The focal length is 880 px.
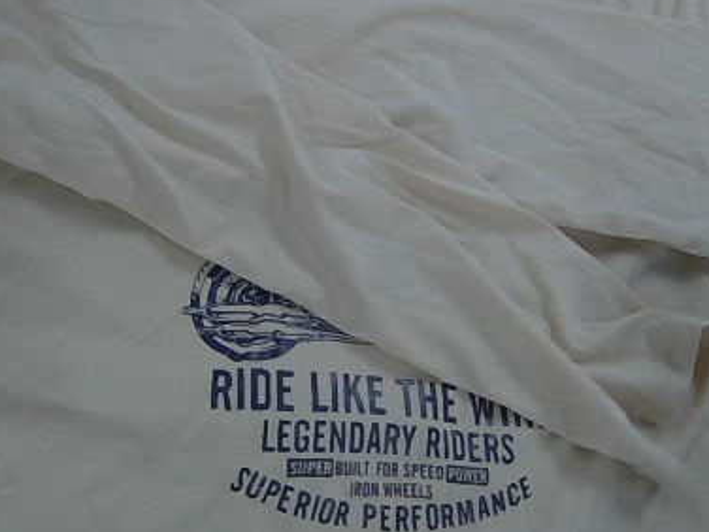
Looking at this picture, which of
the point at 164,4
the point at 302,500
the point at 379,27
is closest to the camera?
the point at 302,500

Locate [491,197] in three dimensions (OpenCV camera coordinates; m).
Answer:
(0.063, -0.032, 0.404)

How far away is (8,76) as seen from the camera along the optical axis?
351 millimetres

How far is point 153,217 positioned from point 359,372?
10.7 centimetres

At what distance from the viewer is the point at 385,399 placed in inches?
14.51

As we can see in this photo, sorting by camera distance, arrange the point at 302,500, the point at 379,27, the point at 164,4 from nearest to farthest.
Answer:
1. the point at 302,500
2. the point at 164,4
3. the point at 379,27

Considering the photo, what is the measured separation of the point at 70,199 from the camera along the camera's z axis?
1.145 ft

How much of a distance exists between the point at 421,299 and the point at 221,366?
92 mm

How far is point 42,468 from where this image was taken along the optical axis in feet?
1.038

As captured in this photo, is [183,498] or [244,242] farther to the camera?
[244,242]

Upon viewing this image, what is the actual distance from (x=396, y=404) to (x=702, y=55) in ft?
0.890

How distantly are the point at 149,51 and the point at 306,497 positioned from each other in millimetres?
200

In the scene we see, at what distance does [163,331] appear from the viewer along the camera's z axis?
0.346 m

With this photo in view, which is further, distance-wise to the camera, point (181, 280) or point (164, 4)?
point (164, 4)

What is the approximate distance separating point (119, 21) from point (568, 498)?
11.22 inches

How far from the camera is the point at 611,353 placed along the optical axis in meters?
0.407

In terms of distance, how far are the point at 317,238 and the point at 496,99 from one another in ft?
0.409

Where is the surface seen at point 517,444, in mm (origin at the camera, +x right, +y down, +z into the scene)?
(71, 77, 383)

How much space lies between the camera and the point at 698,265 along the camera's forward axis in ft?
1.460

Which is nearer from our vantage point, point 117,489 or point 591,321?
point 117,489

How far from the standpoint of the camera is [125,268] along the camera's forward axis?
13.70 inches

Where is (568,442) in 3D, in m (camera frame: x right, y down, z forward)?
(0.095, 0.078, 0.393)

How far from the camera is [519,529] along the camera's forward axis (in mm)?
373
